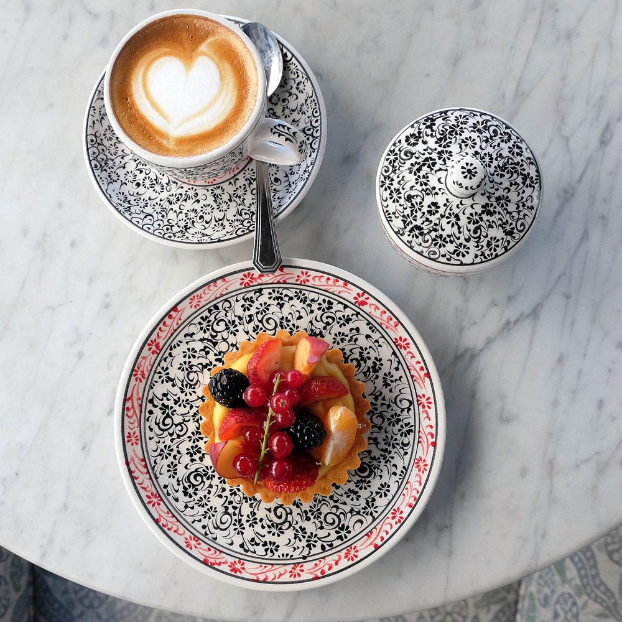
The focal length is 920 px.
- Width across the fruit tart, please. Report lengths in millimetres.
- 89mm
- the white ceramic cup at (236, 148) broader than 100mm
- No
- Not the length, the width: how wide is the coffee cup at (193, 98) (millimetres)?
- 85mm
- how wide the dessert plate at (224, 508) is (millimetres)?
- 183mm
